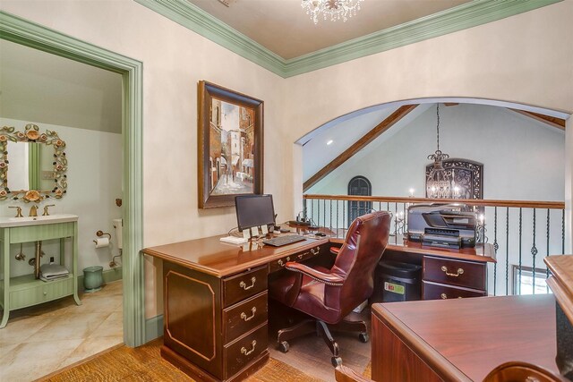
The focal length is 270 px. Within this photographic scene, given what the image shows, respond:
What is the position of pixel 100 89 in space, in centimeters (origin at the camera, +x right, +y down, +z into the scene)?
(-205, -113, 301)

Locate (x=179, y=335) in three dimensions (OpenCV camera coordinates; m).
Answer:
(-0.76, 1.03, 1.95)

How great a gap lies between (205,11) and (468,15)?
2411 millimetres

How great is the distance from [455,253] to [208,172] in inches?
89.4

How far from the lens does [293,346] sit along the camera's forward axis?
2254 millimetres

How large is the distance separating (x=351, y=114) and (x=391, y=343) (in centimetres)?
272

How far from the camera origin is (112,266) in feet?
12.0

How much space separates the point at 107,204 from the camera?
360 centimetres

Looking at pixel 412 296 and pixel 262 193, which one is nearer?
pixel 412 296

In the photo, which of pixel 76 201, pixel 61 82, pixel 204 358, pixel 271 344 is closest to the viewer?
pixel 204 358

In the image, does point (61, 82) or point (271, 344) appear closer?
point (271, 344)

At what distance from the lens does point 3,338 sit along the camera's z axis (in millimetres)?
2279

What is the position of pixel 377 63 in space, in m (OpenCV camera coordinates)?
(0.99, -1.39, 2.96)

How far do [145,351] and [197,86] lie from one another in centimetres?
230

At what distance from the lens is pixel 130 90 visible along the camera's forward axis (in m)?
2.13

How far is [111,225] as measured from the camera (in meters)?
3.65

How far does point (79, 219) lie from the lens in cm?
334

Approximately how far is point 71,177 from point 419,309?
3860 mm

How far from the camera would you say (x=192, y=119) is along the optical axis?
253 centimetres

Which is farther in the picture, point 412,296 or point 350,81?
point 350,81

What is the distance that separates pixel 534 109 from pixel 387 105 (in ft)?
4.06

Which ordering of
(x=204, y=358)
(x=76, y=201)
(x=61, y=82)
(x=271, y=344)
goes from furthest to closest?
(x=76, y=201) → (x=61, y=82) → (x=271, y=344) → (x=204, y=358)

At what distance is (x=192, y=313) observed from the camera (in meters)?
1.85
